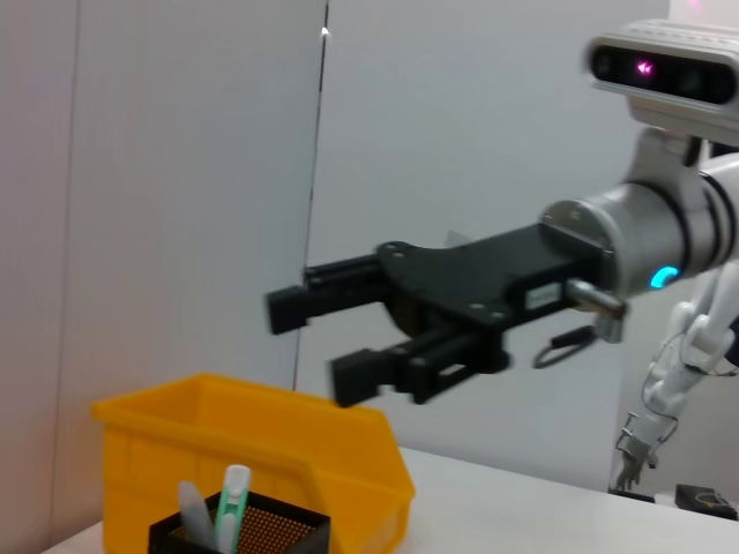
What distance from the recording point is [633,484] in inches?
83.33

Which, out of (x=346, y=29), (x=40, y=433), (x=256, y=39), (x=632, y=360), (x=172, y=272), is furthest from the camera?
(x=632, y=360)

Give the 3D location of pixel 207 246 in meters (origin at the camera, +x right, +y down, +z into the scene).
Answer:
(-0.157, -0.034, 0.718)

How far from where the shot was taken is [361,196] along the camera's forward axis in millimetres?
885

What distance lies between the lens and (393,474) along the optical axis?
57.6 centimetres

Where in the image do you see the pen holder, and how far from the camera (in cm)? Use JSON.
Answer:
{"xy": [247, 537], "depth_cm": 42.2}

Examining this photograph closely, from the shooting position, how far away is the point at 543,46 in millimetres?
804

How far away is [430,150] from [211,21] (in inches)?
11.76

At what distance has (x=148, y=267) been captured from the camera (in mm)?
639

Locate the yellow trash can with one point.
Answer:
(259, 444)

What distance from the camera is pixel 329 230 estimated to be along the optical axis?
0.90 m

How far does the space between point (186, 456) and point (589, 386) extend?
496 mm

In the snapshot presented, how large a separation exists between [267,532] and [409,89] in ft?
1.94

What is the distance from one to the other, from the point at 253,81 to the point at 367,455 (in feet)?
1.37

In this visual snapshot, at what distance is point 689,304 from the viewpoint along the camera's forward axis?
2.04 metres

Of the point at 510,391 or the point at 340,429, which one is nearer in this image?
the point at 340,429

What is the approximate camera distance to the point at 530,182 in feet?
2.69

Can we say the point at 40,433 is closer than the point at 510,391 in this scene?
Yes

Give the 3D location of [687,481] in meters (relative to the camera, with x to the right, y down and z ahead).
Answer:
(1.064, 0.661, 2.317)
